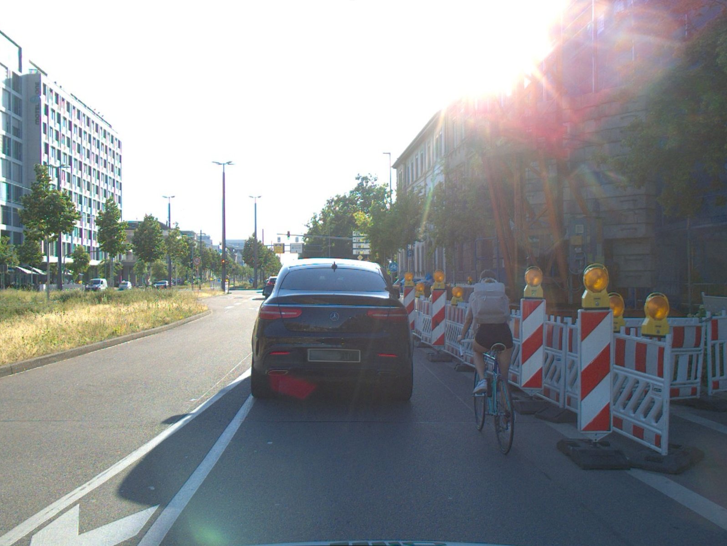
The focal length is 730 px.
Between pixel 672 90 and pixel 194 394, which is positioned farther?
pixel 672 90

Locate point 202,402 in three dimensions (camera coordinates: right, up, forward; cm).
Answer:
(-194, -149, 881)

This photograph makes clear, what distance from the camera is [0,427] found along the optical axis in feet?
24.1

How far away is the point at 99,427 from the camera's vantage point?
24.0ft

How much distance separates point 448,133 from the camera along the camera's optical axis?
4941 centimetres

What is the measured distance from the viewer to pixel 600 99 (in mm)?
15705

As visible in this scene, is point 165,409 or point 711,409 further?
point 711,409

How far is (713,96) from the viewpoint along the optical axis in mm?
10257

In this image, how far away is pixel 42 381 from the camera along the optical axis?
34.2 feet

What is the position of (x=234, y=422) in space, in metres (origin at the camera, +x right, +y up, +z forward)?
(-1.36, -1.50, 7.70)

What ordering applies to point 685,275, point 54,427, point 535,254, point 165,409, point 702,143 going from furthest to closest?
point 685,275, point 535,254, point 702,143, point 165,409, point 54,427

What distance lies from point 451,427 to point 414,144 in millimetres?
54360

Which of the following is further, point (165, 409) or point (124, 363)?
point (124, 363)

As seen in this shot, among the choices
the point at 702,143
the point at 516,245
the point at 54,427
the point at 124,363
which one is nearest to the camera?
the point at 54,427

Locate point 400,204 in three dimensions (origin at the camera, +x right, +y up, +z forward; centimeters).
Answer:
(204, 361, 4088)

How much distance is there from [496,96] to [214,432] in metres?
9.37

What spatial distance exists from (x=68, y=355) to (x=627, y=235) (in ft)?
36.4

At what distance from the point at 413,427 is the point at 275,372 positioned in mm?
1719

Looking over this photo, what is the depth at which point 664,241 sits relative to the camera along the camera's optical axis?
1741 centimetres

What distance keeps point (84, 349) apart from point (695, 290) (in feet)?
46.2

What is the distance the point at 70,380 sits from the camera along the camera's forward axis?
10551 mm

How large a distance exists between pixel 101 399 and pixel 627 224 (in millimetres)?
10941

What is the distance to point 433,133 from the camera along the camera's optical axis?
54794mm
